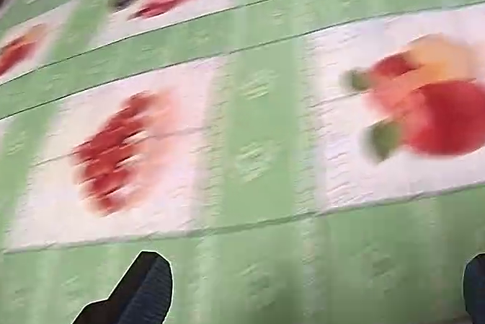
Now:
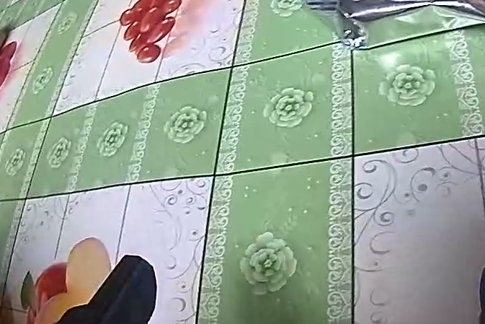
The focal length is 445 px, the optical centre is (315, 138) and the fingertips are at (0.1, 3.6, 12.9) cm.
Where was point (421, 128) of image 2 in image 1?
[391, 313]
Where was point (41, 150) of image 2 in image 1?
out of view
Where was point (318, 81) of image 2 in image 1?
[286, 259]
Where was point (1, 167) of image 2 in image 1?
out of view
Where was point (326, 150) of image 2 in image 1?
out of view
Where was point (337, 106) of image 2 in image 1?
[307, 287]
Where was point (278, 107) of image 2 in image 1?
[246, 284]
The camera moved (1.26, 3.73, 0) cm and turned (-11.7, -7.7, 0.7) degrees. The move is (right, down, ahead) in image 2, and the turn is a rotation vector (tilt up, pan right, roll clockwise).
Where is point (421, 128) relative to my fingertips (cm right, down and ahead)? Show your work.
Match in image 1: (391, 313)
Lens distortion: too large to triangulate
Estimated depth ≈ 16.2 cm
Right of the camera = (x - centre x) · depth / focal length = (421 - 315) · 16.2 / 445 = 3.9 cm
Down from the camera = (y - centre y) · depth / focal length = (128 - 138) · 16.2 / 445 = -0.4 cm
Offset = (right, down, depth) - fingertips = (3.9, -0.4, 16.2) - (0.1, 3.6, 12.9) = (3.8, -4.0, 3.3) cm
Between the fingers? no
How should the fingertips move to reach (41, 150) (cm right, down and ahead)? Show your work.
Match in image 1: out of view, so can't triangulate
Estimated depth ≈ 24.2 cm
Right of the camera ≈ -17.3 cm
Down from the camera ≈ 0.7 cm
Offset = (right, down, depth) - fingertips = (-17.3, 0.7, 24.2) - (0.1, 3.6, 12.9) = (-17.4, -2.9, 11.3) cm
Between the fingers? no
